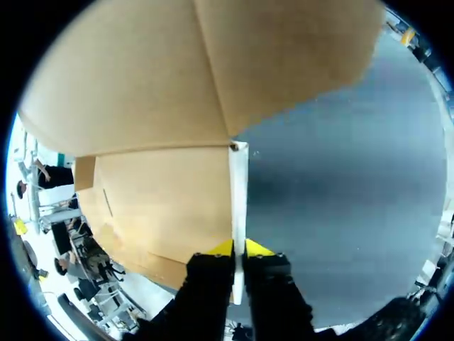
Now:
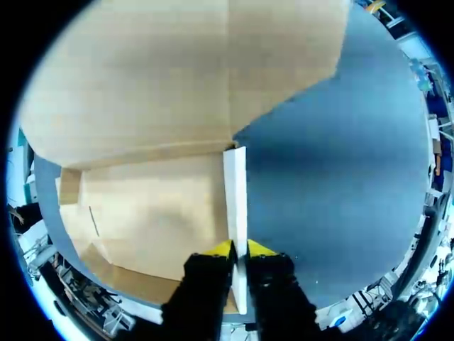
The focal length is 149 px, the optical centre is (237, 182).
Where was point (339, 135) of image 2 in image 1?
[337, 179]
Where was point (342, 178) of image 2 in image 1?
[333, 215]
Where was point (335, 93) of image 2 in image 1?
[342, 142]
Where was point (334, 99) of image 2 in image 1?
[340, 147]
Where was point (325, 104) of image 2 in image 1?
[329, 152]
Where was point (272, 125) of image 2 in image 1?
[282, 166]
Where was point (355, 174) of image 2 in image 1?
[347, 214]
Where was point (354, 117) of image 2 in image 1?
[357, 164]
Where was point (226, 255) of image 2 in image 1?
on the gripper
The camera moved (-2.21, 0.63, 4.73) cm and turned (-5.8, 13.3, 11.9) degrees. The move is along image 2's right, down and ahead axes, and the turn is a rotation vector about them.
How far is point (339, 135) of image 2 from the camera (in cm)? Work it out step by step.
In image 1: (337, 179)
Lens distortion: too large to triangulate
Depth by eye ≈ 10.8 cm
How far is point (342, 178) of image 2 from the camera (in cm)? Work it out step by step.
In image 1: (333, 215)
Lens distortion: too large to triangulate
Depth by eye ≈ 11.5 cm
